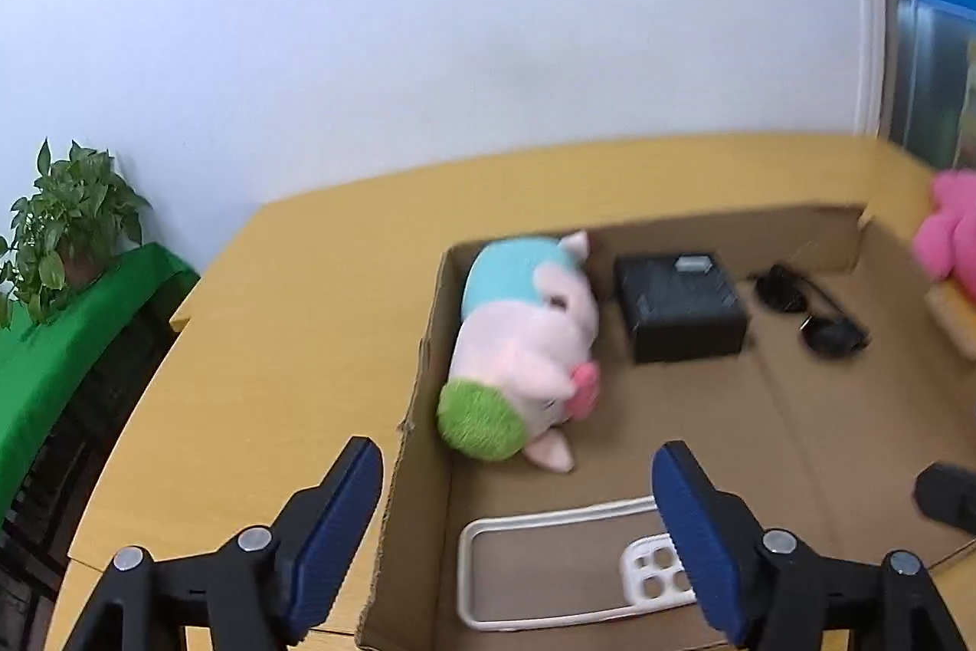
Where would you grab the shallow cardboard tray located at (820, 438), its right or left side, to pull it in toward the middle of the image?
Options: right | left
left
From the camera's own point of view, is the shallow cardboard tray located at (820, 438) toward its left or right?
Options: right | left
right
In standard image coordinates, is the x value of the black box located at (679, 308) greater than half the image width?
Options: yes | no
yes
